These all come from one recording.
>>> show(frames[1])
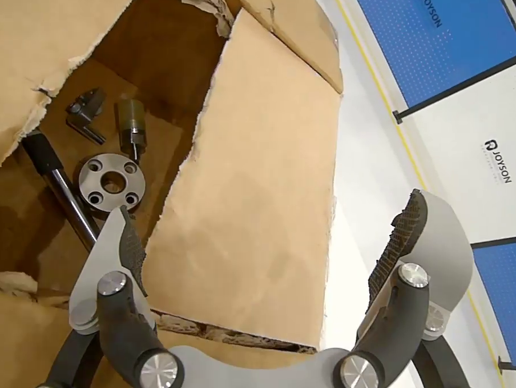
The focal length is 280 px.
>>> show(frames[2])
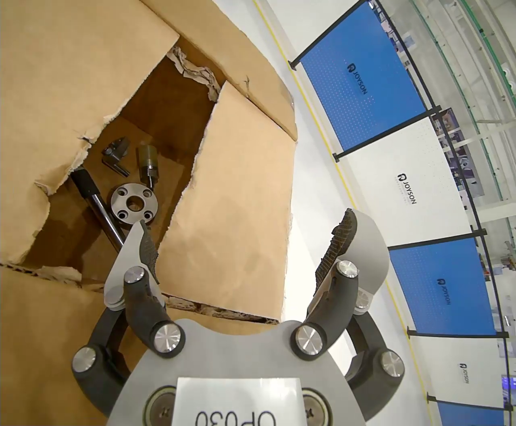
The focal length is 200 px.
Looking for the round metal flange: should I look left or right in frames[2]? Left
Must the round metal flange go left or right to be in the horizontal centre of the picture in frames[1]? Right
